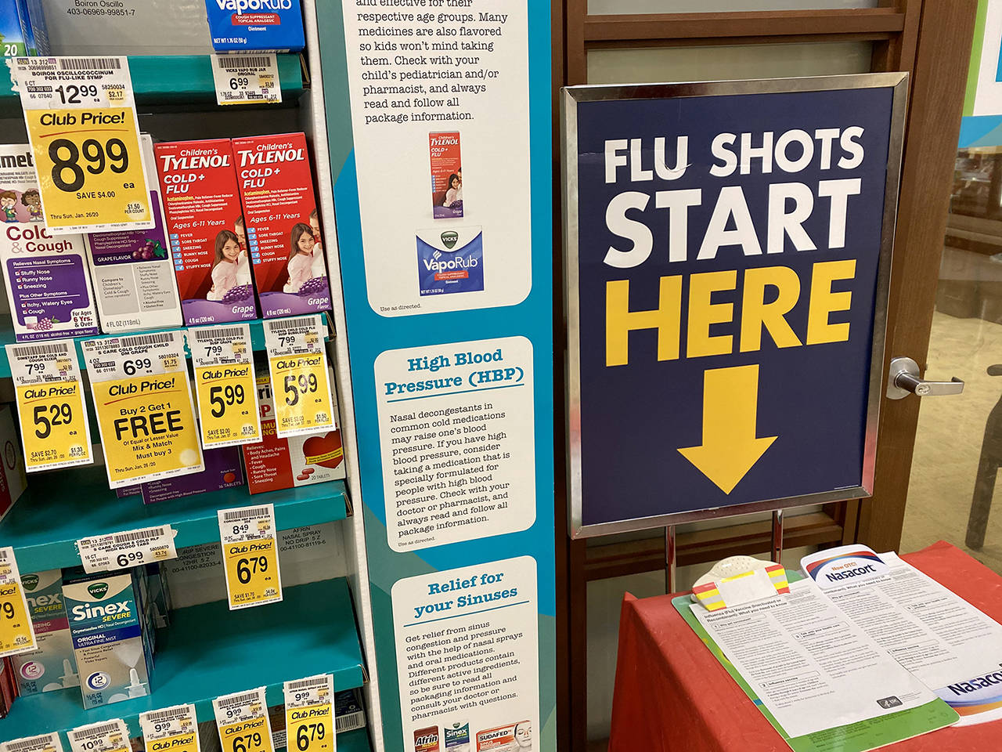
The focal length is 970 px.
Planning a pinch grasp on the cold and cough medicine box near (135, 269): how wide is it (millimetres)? 60
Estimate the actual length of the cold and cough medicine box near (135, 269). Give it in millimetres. 144
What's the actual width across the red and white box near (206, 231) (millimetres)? 54
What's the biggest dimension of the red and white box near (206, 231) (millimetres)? 133
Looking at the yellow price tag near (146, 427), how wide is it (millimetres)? 78
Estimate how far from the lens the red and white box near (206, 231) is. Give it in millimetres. 707
